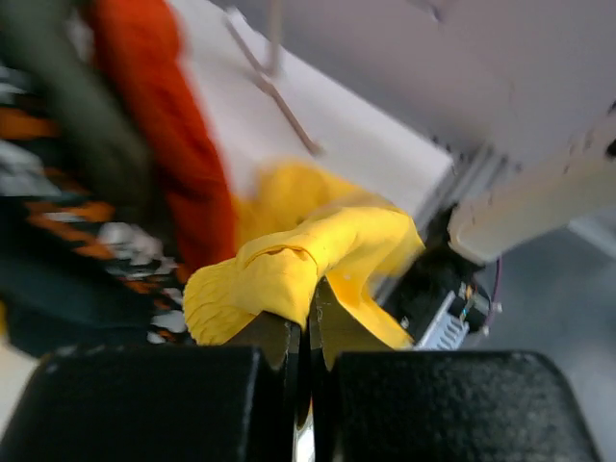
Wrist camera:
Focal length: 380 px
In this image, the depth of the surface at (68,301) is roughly 37.5 centimetres.
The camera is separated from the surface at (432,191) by 65.1 centimetres.
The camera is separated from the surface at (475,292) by 57.1 centimetres.
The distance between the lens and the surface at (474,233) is 39.8 centimetres.
